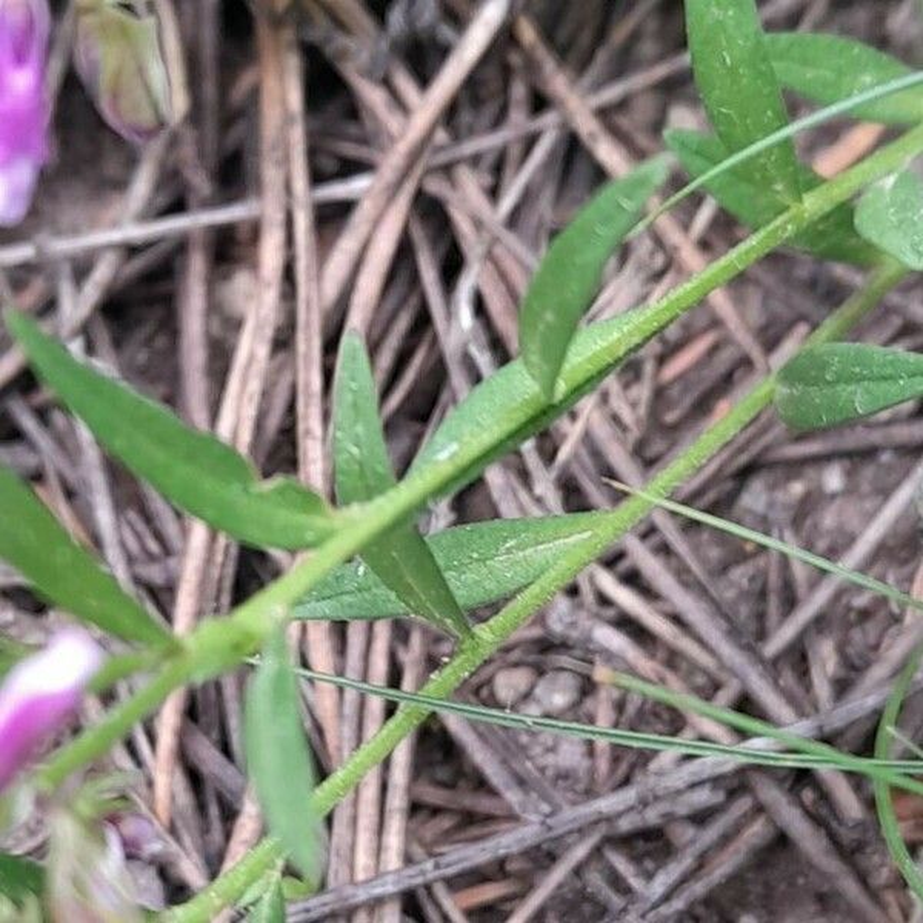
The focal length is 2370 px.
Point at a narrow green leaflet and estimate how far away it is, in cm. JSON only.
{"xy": [179, 454], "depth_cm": 13.7}
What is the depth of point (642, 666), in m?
0.182
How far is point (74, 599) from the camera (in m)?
0.136
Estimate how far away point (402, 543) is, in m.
0.147
